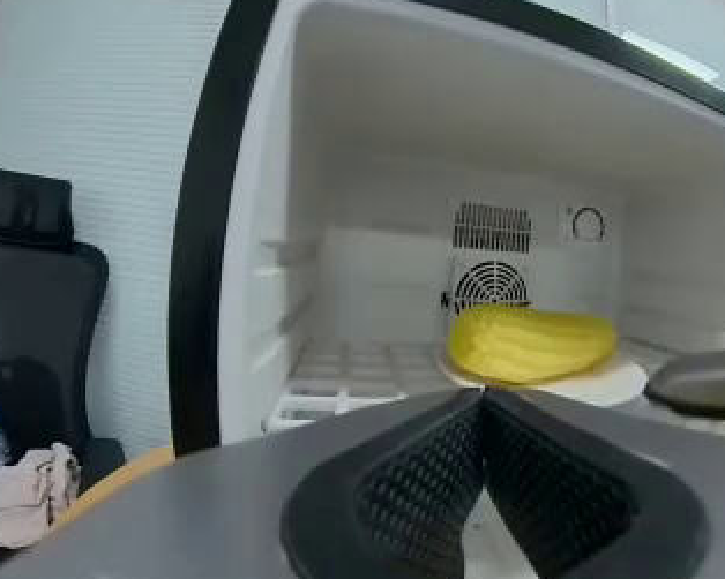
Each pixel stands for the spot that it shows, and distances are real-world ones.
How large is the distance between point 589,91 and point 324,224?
245 mm

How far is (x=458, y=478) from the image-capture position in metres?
0.099

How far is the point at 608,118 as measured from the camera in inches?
6.18

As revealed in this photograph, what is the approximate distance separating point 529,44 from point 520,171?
20.1cm

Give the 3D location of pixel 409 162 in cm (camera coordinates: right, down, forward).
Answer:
(4.0, -11.9, 31.3)

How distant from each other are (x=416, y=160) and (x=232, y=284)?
0.768 feet

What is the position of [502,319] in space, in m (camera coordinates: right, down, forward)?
(0.082, 0.020, 0.199)

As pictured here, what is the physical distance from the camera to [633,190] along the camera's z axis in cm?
28.6

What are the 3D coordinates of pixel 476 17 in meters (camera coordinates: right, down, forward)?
(0.042, -0.116, 0.115)

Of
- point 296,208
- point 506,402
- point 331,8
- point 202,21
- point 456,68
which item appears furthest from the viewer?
point 202,21

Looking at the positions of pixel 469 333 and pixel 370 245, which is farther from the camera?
pixel 370 245

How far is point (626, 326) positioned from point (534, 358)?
23.5 centimetres

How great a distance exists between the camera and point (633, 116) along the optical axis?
14.5 cm

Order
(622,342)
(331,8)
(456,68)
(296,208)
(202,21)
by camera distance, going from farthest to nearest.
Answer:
1. (202,21)
2. (622,342)
3. (296,208)
4. (456,68)
5. (331,8)

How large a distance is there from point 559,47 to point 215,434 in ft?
0.730

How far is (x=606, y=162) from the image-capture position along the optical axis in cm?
23.0

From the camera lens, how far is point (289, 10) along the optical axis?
11.7cm

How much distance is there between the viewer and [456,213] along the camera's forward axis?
32.5cm

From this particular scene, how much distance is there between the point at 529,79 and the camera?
0.456ft

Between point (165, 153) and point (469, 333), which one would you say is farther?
point (165, 153)

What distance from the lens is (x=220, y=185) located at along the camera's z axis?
12.7cm

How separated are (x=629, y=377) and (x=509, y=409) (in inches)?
5.32

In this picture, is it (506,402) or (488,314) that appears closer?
(506,402)
